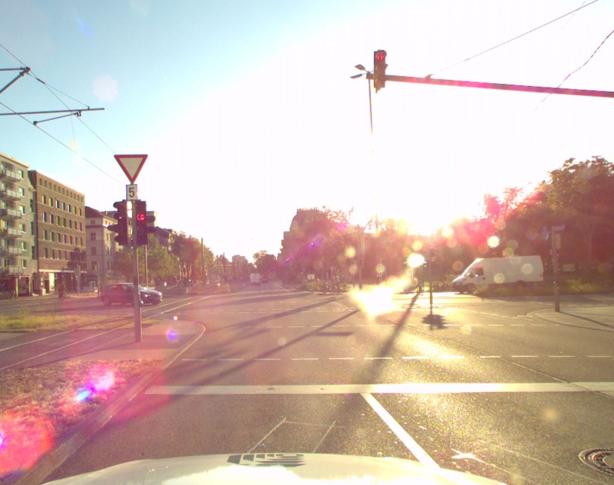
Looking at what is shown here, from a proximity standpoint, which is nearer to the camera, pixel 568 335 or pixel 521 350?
pixel 521 350

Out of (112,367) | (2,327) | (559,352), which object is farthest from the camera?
(2,327)

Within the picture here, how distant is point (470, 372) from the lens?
24.8ft

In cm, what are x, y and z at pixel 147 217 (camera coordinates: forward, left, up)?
(1118, 398, 60)

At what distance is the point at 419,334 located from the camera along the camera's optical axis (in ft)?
41.2

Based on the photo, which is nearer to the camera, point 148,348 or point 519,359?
point 519,359

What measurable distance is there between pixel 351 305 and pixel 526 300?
973cm

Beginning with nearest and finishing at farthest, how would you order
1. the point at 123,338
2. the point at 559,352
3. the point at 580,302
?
the point at 559,352 → the point at 123,338 → the point at 580,302

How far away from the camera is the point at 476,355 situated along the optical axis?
359 inches

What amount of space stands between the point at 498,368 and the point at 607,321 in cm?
980

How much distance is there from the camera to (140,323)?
16.8 m

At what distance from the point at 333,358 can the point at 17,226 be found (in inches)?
2931

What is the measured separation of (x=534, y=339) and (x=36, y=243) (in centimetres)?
7999

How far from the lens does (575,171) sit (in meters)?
49.1

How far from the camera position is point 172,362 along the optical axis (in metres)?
8.27

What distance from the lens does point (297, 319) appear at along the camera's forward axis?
1712cm

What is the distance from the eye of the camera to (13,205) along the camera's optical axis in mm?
67182

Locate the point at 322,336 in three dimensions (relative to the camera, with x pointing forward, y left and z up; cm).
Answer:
(1211, -33, -244)

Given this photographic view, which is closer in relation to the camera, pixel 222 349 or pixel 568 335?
pixel 222 349

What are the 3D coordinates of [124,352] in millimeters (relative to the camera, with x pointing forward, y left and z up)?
(9370, 3891, -2301)

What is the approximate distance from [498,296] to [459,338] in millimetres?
19834

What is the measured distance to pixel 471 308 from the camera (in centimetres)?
2229

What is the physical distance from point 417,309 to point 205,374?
15615mm
